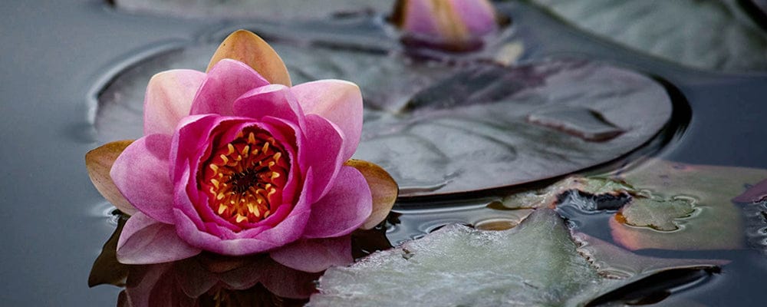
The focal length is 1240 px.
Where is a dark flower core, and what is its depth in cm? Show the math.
Pixel: (245, 177)
Opposite edges: (222, 217), (270, 135)
Size in pixels = sqrt((270 - 222)**2 + (217 - 135)**2) = 95 px
Real size ~ 3.2 cm
Distance from the camera = focal length * real size / size in pixels = 1240 * 3.2 / 95 = 41.8 cm
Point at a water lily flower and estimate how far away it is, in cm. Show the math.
Pixel: (242, 166)
Opposite edges: (88, 168), (380, 168)
Size in pixels = 380 - 88 = 292 px
Real size ~ 9.9 cm
Distance from the camera = focal length * real size / size in pixels = 1240 * 9.9 / 292 = 42.0 cm
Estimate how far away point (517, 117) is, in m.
0.523
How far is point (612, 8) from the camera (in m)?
0.625
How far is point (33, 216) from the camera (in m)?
0.458
